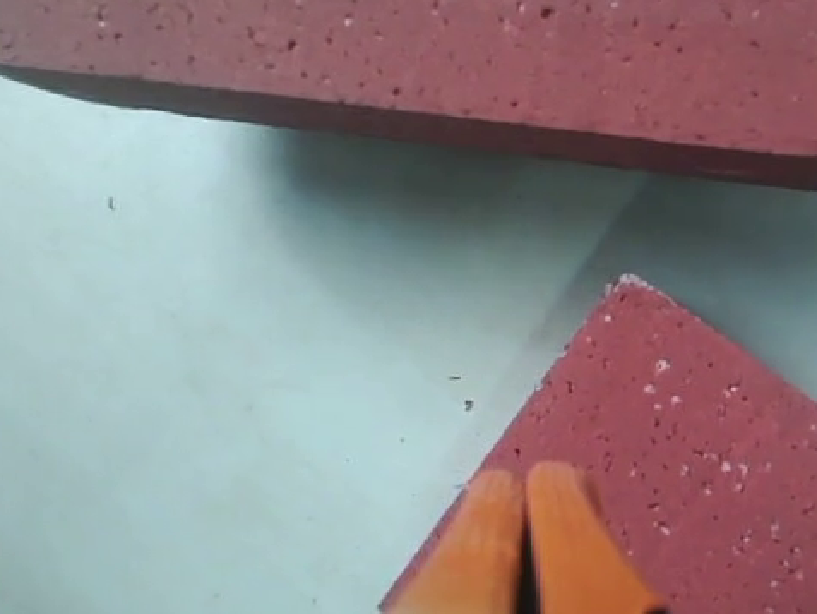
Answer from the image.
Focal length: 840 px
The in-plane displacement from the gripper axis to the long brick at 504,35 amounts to 0.5 centimeters to the left and 6.3 centimeters up.
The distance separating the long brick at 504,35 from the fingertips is 11.4 centimeters.
